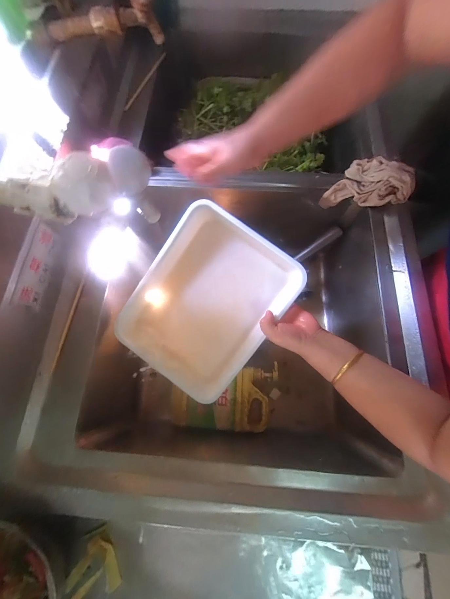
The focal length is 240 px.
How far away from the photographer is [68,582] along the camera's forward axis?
33.1cm

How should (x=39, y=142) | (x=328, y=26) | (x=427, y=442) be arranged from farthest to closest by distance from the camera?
(x=328, y=26), (x=39, y=142), (x=427, y=442)

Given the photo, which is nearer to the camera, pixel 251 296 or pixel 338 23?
pixel 251 296

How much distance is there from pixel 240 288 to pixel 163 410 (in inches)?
15.20

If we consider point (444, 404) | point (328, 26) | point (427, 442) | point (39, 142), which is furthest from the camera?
point (328, 26)

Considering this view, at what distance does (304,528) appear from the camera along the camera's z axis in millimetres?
318

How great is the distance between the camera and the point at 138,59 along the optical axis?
2.182 ft

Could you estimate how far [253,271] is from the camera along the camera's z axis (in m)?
0.47

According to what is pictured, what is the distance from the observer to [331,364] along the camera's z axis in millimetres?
363

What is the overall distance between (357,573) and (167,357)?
16.40 inches

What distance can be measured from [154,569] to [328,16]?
1.31 m

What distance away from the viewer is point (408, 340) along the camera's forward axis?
39.7 centimetres

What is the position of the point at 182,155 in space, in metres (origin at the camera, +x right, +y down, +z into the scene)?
(-0.072, -0.245, 0.401)

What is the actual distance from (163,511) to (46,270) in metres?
0.42

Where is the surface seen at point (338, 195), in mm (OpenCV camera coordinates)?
(235, -216, 488)

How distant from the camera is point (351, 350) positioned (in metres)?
0.36

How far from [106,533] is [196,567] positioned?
0.14 metres

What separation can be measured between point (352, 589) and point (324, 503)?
0.384ft

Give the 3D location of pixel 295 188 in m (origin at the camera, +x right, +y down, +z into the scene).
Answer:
(0.150, -0.235, 0.501)

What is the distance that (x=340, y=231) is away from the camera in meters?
0.57

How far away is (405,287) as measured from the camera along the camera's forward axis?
42.7cm

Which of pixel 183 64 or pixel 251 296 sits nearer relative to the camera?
pixel 251 296
